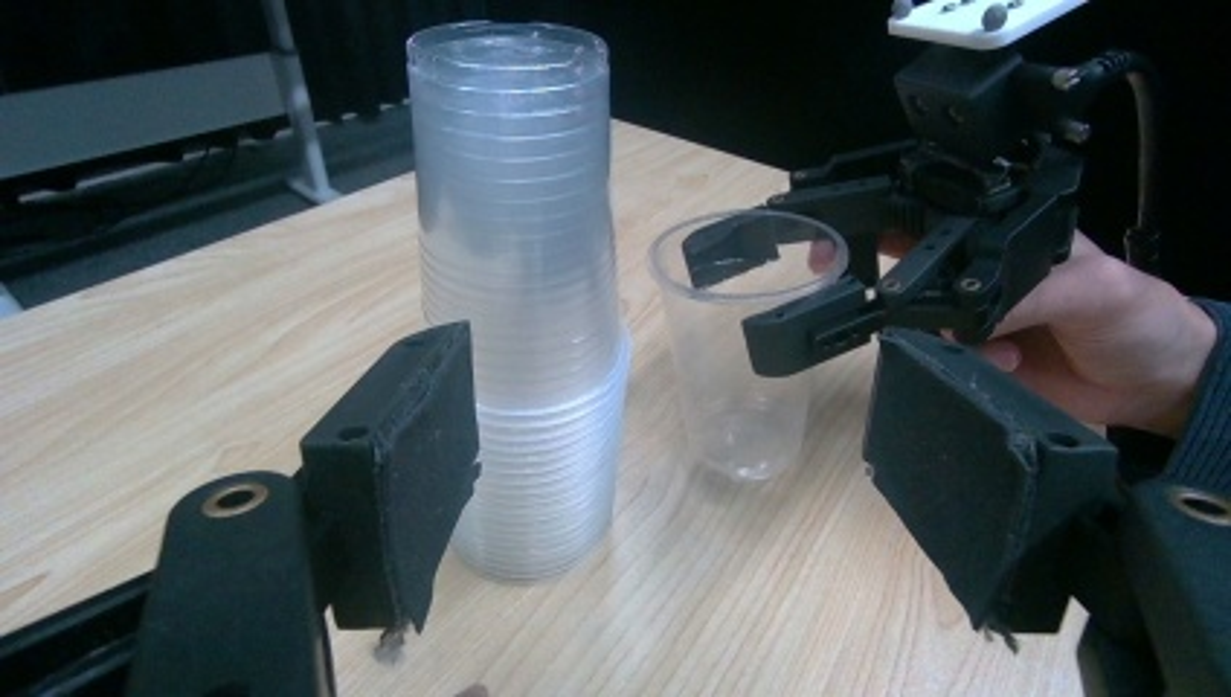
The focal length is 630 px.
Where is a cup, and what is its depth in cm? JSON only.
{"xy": [744, 410], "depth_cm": 23.5}
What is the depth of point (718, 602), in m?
0.241
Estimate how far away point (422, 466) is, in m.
0.079
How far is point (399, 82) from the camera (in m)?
2.381
